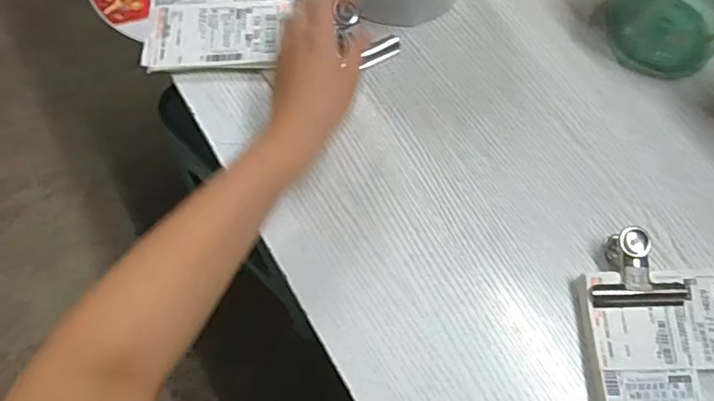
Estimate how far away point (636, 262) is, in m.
0.412
